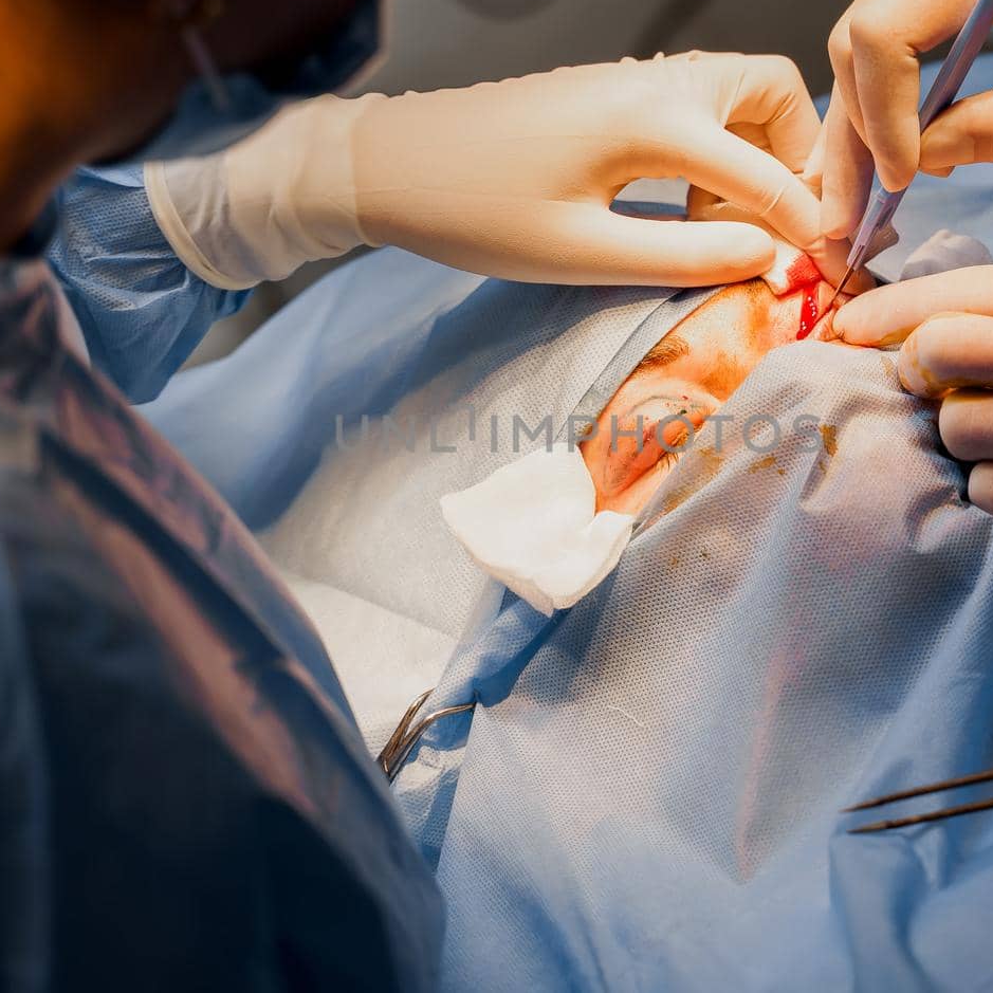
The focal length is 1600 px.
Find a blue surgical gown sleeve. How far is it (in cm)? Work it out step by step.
Pixel: (129, 281)
Edges: (80, 171), (169, 378)
Size in the image = √((169 − 80)² + (378 − 171)²) = 225 px
Real size ≈ 8.2 cm
Depth = focal length × real size ÷ size in the image = 1600 × 8.2 ÷ 225 = 58.3 cm
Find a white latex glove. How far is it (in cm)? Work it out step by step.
Pixel: (513, 175)
Edges: (152, 205), (808, 154)
Size in the image = √((808 − 152)² + (205 − 154)²) = 658 px
Real size ≈ 22.9 cm
Depth = focal length × real size ÷ size in the image = 1600 × 22.9 ÷ 658 = 55.7 cm
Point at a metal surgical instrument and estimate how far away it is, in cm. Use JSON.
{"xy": [936, 105], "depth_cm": 52.0}
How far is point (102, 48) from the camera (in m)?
0.317
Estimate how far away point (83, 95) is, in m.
0.321
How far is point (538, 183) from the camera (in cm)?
54.8
